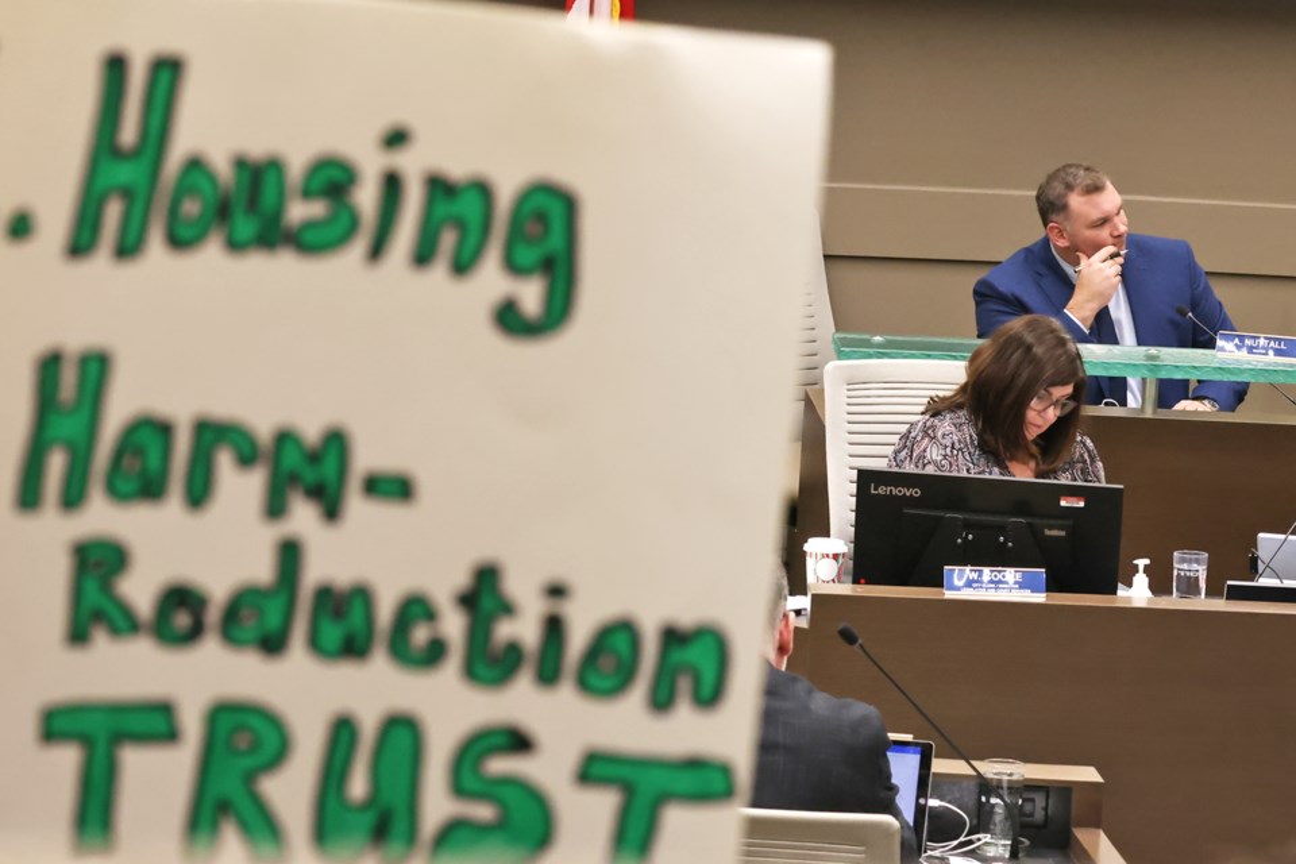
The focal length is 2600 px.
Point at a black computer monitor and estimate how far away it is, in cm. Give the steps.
Position in the image: (986, 528)
Opposite edges: (856, 520), (1118, 536)
Span in pixels = √((1118 - 856)² + (536 - 520)²) = 262 px
True span ≈ 50.2 cm
Distance = focal length · true span / span in pixels = 2600 · 50.2 / 262 = 498.2 cm
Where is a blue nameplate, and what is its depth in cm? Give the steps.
Position in the image: (995, 582)
Opposite edges: (945, 581), (1044, 585)
Span in pixels = √((1044 - 945)² + (585 - 581)²) = 99 px
True span ≈ 18.3 cm
Distance = focal length · true span / span in pixels = 2600 · 18.3 / 99 = 480.6 cm
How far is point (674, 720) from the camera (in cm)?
267.0
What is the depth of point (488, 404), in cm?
267.1
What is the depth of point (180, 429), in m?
2.669
